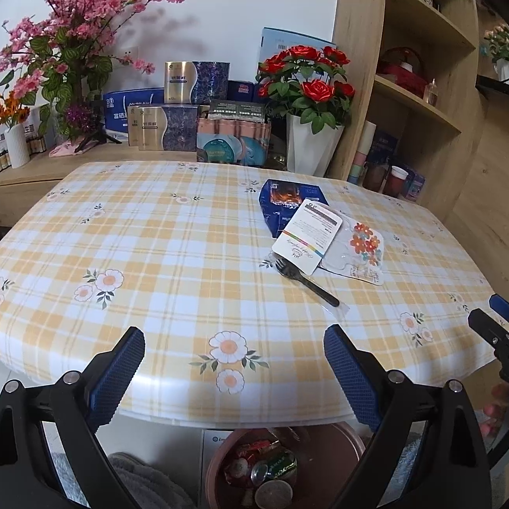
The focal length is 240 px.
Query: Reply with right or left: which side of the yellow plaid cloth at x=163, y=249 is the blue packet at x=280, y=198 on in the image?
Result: right
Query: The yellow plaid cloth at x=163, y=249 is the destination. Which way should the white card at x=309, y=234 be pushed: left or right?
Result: left
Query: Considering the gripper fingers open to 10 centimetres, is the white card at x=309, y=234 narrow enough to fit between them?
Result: Yes.
